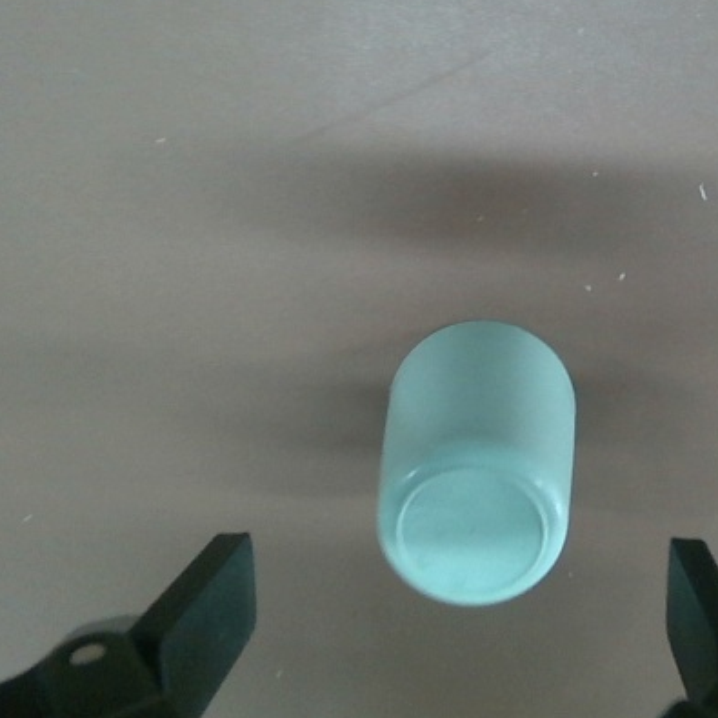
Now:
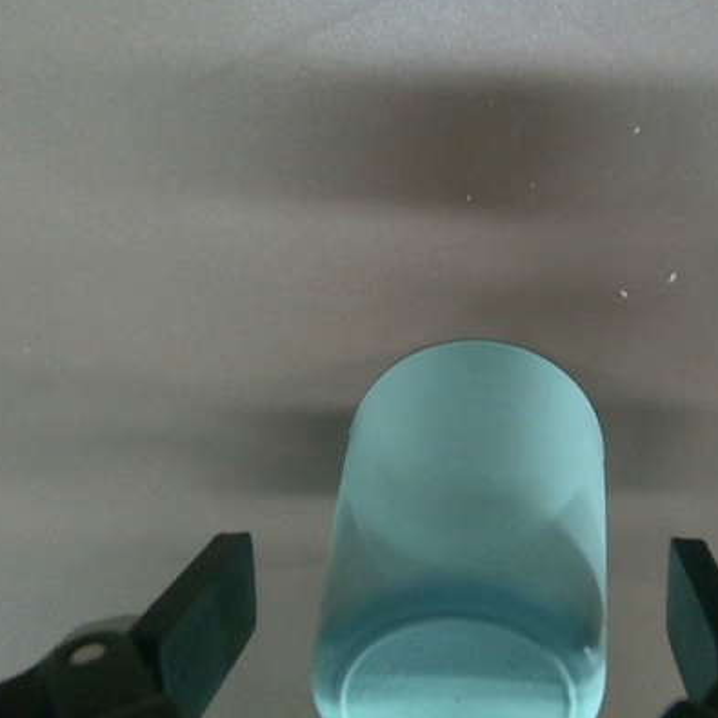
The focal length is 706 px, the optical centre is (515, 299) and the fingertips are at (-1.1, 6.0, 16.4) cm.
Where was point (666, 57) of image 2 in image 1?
[614, 127]
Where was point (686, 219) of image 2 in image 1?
[630, 237]
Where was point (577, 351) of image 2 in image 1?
[555, 329]
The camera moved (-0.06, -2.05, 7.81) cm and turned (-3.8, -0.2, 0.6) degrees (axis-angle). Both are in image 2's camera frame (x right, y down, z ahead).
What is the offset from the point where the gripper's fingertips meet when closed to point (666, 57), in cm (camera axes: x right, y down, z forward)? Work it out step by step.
Match in image 1: (614, 127)
Lens distortion: small
Corrected for the turn = (614, 127) rotated by (3.8, 0.2, -0.6) degrees = (616, 75)
Parallax in x = 616 - 666 = -50 px
Pixels from centre = 616 - 515 = 101 px
Depth = (focal length * move right - pixels from centre * move ahead) / parallax = (706 * (-0.06) - 101 * 7.81) / (-50) = (-42.36 - 788.81) / (-50) = -831.17 / (-50) = 16.6 cm
Right of the camera = (x - centre x) * depth / focal length = (666 - 515) * 16.6 / 706 = 3.6 cm
Down from the camera = (y - centre y) * depth / focal length = (57 - 299) * 16.6 / 706 = -5.7 cm
From the fingertips = (right, down, depth) - fingertips = (3.6, -5.7, 16.6) - (-1.1, 6.0, 16.4) = (4.7, -11.7, 0.2) cm
Between the fingers? no
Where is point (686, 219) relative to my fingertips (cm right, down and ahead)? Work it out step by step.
Match in image 1: (630, 237)
Lens distortion: small
Corrected for the turn = (630, 237) rotated by (3.8, 0.2, -0.6) degrees = (633, 188)
Parallax in x = 633 - 686 = -53 px
Pixels from centre = 633 - 515 = 118 px
Depth = (focal length * move right - pixels from centre * move ahead) / parallax = (706 * (-0.06) - 118 * 7.81) / (-53) = (-42.36 - 921.58) / (-53) = -963.94 / (-53) = 18.2 cm
Right of the camera = (x - centre x) * depth / focal length = (686 - 515) * 18.2 / 706 = 4.4 cm
Down from the camera = (y - centre y) * depth / focal length = (219 - 299) * 18.2 / 706 = -2.1 cm
From the fingertips = (right, down, depth) - fingertips = (4.4, -2.1, 18.2) - (-1.1, 6.0, 16.4) = (5.5, -8.1, 1.8) cm
Between the fingers? no
